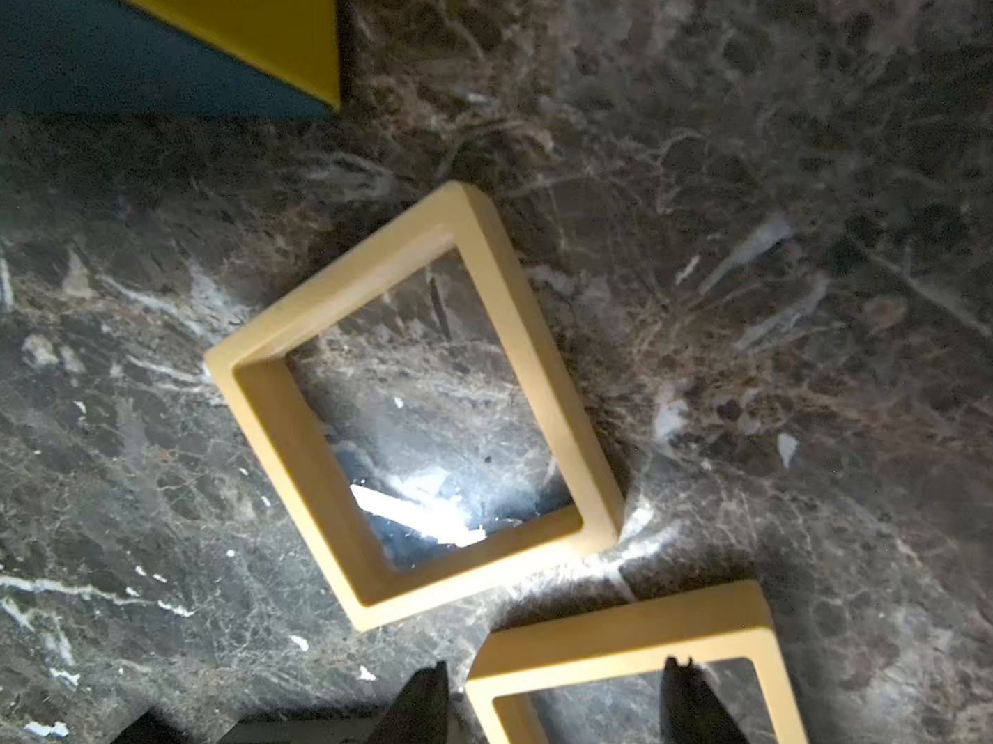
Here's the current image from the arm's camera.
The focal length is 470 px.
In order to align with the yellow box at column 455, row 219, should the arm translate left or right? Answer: left
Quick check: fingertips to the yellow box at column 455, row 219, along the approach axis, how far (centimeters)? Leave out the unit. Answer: 5.0
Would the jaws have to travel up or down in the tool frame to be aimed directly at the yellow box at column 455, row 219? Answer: up
